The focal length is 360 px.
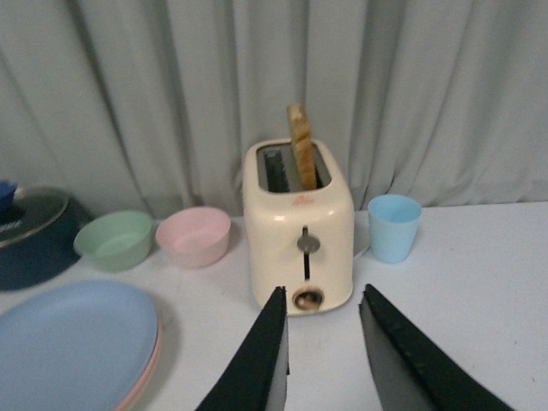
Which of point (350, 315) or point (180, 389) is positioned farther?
point (350, 315)

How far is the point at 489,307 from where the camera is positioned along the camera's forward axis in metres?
0.457

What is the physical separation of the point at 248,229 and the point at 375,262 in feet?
0.756

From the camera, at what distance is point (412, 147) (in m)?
0.559

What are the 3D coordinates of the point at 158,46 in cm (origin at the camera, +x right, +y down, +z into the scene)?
(-15.2, -21.0, 47.6)

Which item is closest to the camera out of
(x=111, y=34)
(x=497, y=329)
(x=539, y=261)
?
(x=497, y=329)

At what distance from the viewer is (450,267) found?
20.55 inches

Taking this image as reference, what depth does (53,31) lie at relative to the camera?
45.7cm

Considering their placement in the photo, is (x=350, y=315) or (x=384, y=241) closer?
(x=350, y=315)

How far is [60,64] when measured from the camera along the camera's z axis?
48.1cm

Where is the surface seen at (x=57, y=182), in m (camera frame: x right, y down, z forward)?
(-0.367, -0.039, 0.608)

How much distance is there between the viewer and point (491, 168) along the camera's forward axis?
1.940 feet

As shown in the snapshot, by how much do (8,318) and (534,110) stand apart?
77.9 cm

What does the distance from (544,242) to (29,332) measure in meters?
0.754

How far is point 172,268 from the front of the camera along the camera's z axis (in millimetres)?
560

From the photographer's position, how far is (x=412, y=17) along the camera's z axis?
44.6 cm

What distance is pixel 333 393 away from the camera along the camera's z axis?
36.9 centimetres

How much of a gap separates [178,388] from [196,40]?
1.377ft

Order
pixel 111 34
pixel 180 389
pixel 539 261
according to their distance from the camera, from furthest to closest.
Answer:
pixel 539 261 → pixel 111 34 → pixel 180 389

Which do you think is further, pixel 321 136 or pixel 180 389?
pixel 321 136

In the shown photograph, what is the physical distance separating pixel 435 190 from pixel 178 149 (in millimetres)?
438

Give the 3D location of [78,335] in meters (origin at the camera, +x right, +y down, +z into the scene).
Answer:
(-0.247, 0.165, 0.449)

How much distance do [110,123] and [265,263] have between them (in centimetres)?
33.5
